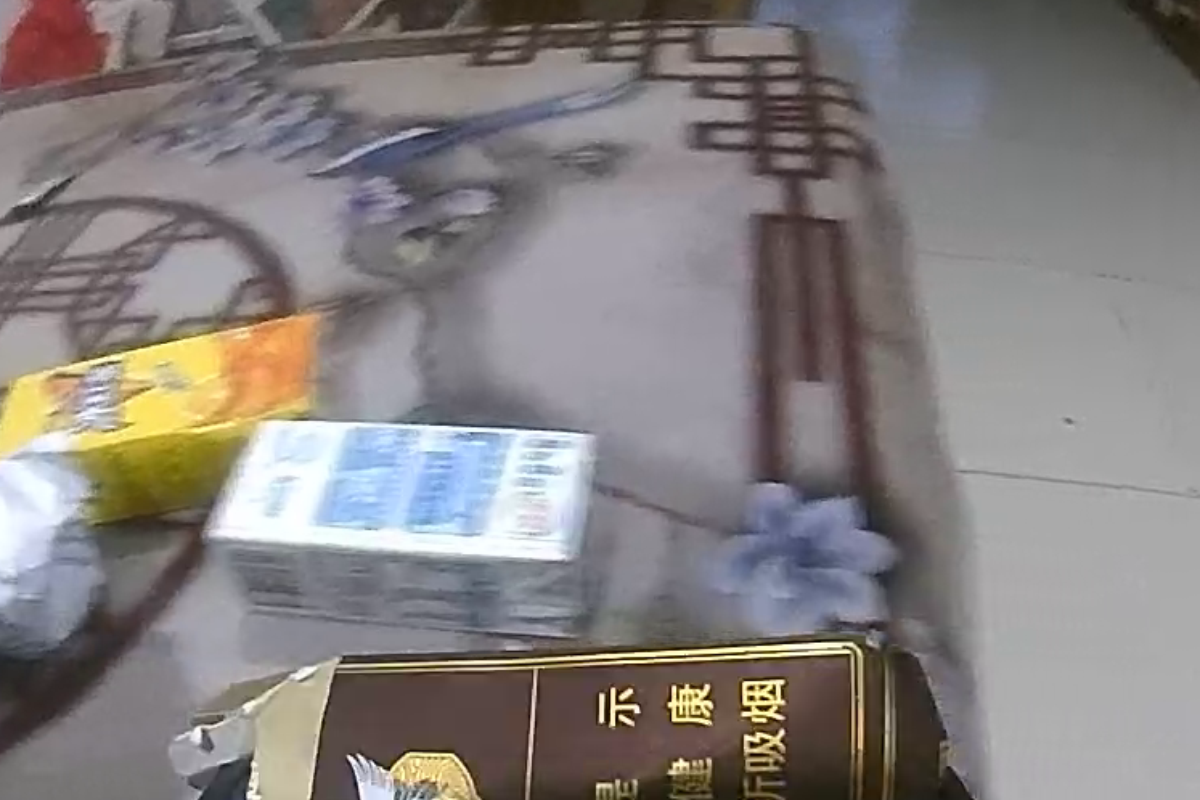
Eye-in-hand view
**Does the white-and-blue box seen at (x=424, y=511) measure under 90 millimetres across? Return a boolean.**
true

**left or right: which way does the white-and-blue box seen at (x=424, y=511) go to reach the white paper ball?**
left

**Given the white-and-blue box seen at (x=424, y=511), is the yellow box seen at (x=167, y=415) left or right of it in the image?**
left

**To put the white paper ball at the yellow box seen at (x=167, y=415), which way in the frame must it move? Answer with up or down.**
up

